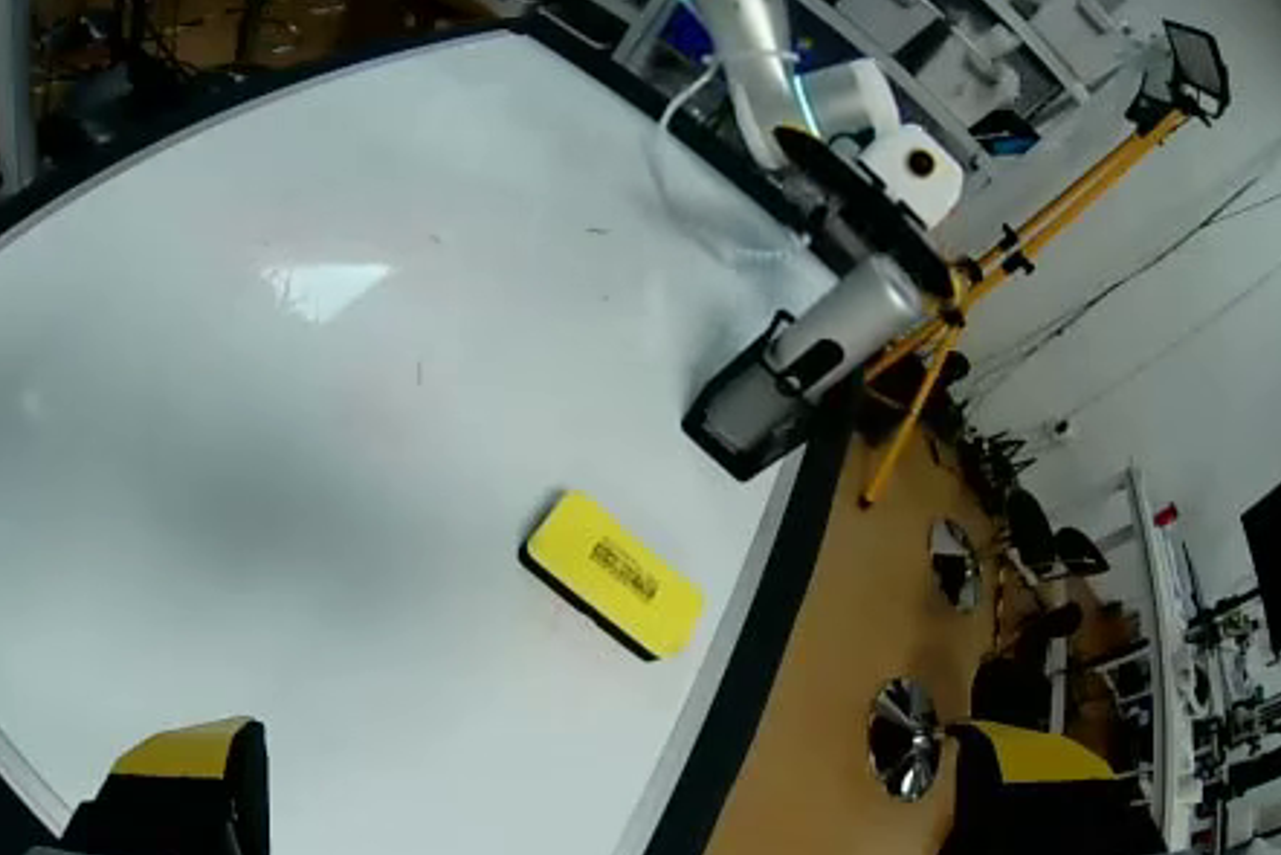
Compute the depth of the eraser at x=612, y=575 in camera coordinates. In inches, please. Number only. 13.7
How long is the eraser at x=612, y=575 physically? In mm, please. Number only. 117
